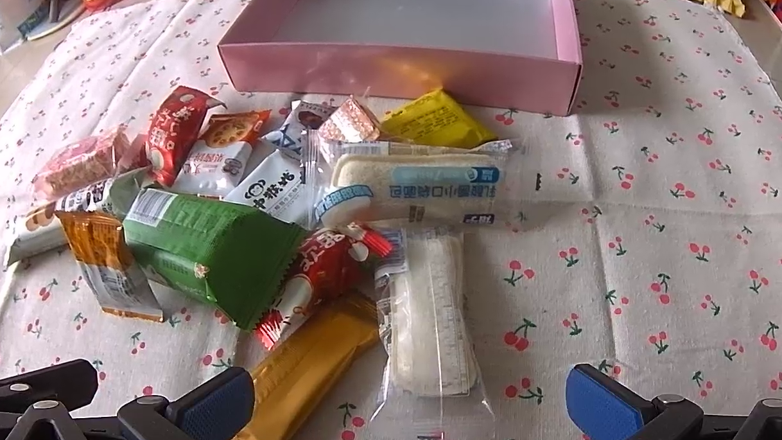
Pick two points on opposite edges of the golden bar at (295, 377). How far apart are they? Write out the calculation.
True span: about 3.2 cm
Edge pixels: (269, 355), (322, 400)
Apparent span = sqrt((322 - 269)^2 + (400 - 355)^2) = 70 px
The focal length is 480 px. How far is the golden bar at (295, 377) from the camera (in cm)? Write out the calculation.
Depth = focal length * true span / apparent span = 480 * 3.2 / 70 = 21.9 cm
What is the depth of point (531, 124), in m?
0.30
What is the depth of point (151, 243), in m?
0.21
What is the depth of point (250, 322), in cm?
21.3
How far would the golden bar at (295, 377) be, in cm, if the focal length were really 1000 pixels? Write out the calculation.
Depth = focal length * true span / apparent span = 1000 * 3.2 / 70 = 45.7 cm
